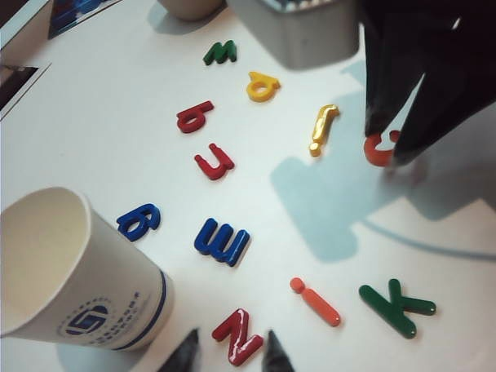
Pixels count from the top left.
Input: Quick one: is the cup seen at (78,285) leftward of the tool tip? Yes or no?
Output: Yes.
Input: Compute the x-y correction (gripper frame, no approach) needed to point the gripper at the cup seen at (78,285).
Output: 2.7 inches to the left, 1.1 inches down.
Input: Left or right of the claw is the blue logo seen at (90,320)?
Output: Left.
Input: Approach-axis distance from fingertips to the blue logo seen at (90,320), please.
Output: 2.2 inches.
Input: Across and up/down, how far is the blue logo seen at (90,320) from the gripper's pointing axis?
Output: 2.8 inches to the left, 2.0 inches down.
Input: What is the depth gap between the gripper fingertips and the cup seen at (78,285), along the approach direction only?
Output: 2.0 inches.
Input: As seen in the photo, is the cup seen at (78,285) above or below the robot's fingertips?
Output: Above.
